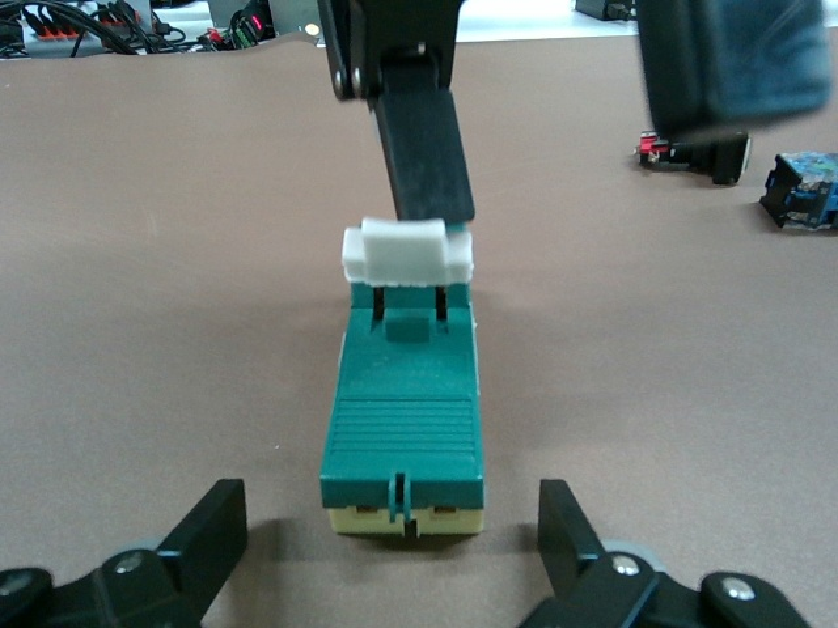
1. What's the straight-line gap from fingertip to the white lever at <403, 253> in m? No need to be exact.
0.08 metres.
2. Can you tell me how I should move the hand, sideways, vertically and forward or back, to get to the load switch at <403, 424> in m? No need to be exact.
About 0.00 metres to the right, 0.03 metres up and 0.02 metres back.
